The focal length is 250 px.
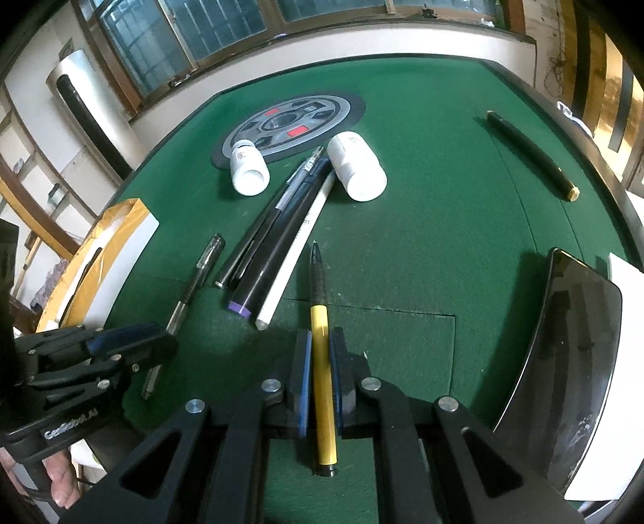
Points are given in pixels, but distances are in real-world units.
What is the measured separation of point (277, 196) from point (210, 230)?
0.236ft

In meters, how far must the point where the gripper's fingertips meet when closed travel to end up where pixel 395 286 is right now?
0.050

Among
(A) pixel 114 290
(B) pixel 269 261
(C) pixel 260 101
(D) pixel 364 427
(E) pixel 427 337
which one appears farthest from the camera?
(C) pixel 260 101

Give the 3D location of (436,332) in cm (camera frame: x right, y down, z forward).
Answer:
(6.0, 3.2, 11.5)

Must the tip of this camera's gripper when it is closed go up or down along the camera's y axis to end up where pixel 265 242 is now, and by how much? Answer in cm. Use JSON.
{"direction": "up", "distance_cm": 5.5}

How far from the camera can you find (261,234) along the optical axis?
16.9 centimetres

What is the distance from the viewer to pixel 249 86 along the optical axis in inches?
22.02

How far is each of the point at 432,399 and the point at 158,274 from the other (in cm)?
23.8

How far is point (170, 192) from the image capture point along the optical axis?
290mm

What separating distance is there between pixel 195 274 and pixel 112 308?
5.42 inches

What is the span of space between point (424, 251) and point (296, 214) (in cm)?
9.0

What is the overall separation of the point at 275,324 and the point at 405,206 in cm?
11.8

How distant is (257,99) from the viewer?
424mm

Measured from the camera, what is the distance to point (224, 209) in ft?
0.721

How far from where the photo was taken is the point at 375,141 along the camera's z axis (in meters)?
0.219

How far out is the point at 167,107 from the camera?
47.53 inches

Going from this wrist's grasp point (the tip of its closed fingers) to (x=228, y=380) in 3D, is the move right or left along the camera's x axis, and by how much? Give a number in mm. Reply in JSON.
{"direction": "left", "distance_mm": 56}

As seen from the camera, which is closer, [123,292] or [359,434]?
[359,434]

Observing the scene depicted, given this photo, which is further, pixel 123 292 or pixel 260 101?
pixel 260 101

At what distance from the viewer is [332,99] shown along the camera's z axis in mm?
312

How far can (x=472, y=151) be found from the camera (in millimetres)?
180

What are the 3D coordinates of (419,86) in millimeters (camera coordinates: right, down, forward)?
(156, -289, 286)

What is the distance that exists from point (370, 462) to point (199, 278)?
0.165 m

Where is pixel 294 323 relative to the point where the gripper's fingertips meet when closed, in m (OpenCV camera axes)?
(-0.016, -0.006, 0.010)

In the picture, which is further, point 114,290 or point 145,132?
point 145,132

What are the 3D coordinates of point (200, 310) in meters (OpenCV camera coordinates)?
(-0.087, 0.028, 0.163)

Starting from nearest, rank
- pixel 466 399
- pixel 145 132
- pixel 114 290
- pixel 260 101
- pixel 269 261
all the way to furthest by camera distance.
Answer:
pixel 466 399
pixel 269 261
pixel 114 290
pixel 260 101
pixel 145 132
